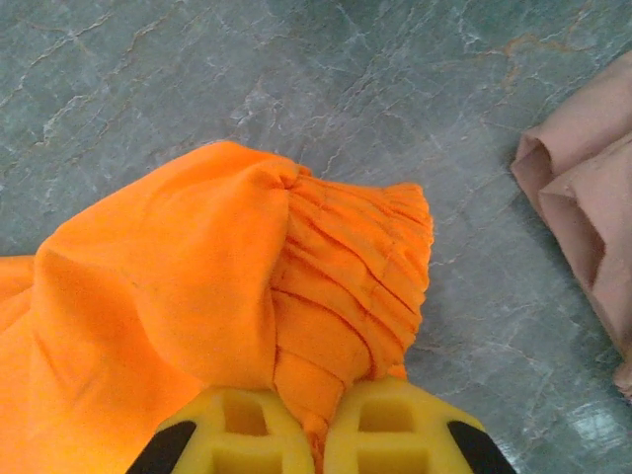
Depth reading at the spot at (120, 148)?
around 24.0 cm

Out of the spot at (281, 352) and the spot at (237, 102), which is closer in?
the spot at (281, 352)

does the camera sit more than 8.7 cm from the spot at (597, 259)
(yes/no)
yes

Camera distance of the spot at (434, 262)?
around 20.3 cm

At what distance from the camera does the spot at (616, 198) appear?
around 15.4 cm

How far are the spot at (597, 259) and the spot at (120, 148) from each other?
around 26.9 cm

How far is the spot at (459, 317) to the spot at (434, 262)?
around 3.1 cm

